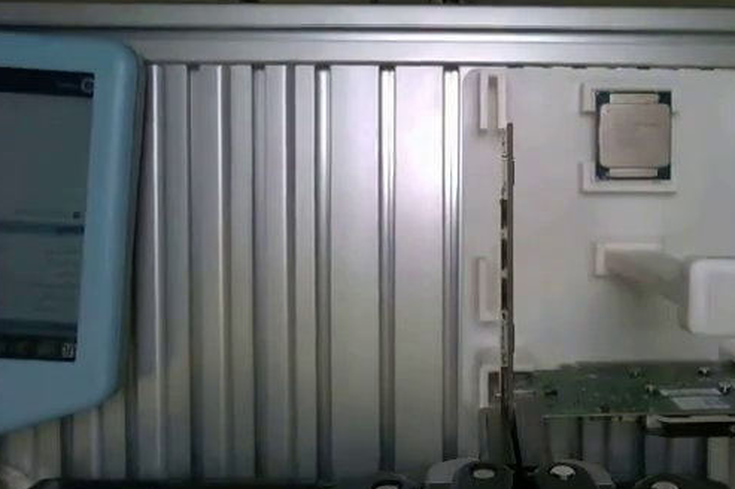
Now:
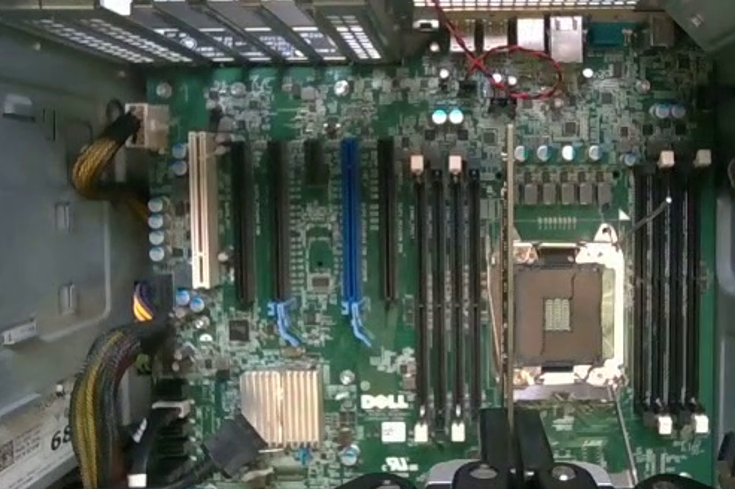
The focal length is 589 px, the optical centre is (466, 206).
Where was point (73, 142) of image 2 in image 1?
out of view
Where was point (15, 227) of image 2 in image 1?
out of view
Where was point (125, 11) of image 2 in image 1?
out of view
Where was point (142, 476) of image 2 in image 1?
out of view
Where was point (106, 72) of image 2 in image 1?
out of view
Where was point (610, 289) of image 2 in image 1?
out of view
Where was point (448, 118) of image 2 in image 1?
out of view
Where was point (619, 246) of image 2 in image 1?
out of view
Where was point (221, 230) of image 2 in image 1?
out of view
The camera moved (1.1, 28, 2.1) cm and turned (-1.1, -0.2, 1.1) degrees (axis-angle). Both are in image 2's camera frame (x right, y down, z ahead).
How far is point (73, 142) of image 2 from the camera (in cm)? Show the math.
Same point in image 1: out of view, so can't triangulate
Depth by eye ≈ 28.1 cm
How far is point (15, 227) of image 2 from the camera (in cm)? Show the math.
Same point in image 1: out of view, so can't triangulate
Depth by eye ≈ 24.5 cm
